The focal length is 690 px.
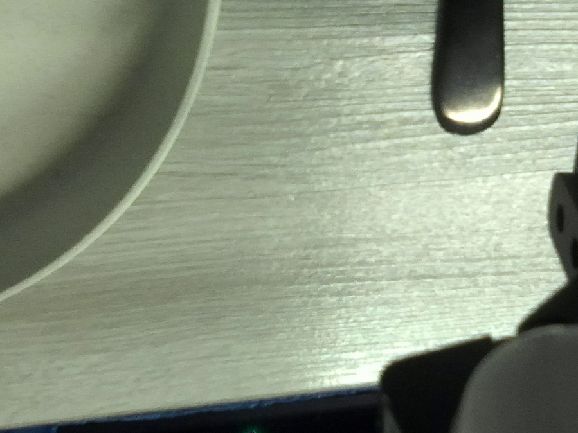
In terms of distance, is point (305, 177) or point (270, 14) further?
point (305, 177)

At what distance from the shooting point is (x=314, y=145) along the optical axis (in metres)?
0.21

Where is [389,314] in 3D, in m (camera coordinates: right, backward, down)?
(0.037, -0.256, 0.036)

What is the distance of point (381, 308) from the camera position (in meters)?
0.25

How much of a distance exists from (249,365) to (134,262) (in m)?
0.06

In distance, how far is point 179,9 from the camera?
0.17 meters

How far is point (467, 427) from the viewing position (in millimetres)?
74

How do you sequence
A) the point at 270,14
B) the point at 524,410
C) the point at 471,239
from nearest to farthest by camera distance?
1. the point at 524,410
2. the point at 270,14
3. the point at 471,239

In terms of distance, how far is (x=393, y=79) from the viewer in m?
0.20

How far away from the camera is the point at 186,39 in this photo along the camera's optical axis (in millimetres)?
167

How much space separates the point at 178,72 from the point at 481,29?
8.4 cm

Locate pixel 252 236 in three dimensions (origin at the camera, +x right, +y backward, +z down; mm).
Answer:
(-11, -230, 6)

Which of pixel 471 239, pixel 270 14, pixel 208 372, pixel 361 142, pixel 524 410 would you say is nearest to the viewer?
pixel 524 410

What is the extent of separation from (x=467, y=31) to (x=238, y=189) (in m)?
0.08

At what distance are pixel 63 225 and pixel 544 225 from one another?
15.4 centimetres

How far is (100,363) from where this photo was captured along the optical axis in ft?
0.85

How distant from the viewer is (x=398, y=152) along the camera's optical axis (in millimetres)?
213

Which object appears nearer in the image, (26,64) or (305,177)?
(26,64)

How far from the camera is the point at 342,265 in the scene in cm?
24.0

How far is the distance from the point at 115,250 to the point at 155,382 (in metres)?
0.06

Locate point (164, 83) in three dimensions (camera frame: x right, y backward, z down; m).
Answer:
(-0.030, -0.176, -0.033)

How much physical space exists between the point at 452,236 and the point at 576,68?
70mm

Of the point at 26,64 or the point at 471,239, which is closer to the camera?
the point at 26,64
